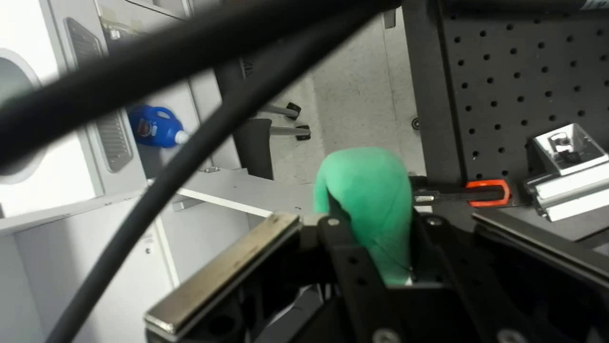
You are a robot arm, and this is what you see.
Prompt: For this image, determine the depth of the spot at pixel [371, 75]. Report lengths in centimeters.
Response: 116.6 centimeters

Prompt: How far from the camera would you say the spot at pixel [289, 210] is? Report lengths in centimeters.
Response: 43.9 centimeters

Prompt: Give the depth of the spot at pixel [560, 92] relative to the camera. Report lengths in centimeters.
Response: 36.0 centimeters

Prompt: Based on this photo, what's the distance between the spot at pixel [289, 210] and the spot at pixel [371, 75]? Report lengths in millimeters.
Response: 852 millimeters

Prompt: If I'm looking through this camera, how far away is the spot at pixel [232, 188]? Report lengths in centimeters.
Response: 50.2 centimeters

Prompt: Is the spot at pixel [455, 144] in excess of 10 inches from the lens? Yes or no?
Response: yes

